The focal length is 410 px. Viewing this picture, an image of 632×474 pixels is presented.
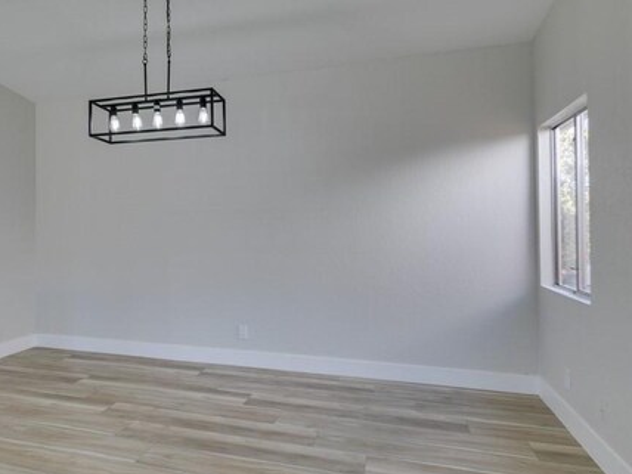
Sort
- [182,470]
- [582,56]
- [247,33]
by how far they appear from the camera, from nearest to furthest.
[182,470] → [582,56] → [247,33]

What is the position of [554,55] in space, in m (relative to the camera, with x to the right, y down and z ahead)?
(1.62, -1.27, 3.10)

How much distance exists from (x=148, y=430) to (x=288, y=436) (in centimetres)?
92

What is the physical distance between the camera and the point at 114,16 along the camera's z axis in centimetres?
290

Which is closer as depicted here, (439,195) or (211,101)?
(211,101)

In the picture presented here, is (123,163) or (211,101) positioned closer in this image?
(211,101)

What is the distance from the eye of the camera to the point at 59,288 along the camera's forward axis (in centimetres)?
425

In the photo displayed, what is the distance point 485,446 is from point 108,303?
11.9ft

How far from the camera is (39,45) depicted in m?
3.21

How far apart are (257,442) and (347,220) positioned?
201cm

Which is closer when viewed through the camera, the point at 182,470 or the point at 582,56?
the point at 182,470

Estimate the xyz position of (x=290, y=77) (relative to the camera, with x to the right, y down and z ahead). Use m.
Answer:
(-0.27, -1.51, 3.84)

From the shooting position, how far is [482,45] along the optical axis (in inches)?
140

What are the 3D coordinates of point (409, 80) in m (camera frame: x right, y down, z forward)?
(0.78, -1.37, 3.71)

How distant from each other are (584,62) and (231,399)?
3.24 meters

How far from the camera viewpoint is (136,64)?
3565 millimetres

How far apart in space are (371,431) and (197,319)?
2038 mm

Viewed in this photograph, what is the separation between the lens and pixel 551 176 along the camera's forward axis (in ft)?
11.3

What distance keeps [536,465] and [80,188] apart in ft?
15.0

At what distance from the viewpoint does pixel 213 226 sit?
3.98m

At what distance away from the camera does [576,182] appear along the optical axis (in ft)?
9.97

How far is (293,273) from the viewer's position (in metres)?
3.87

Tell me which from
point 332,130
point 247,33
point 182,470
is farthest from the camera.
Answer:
point 332,130
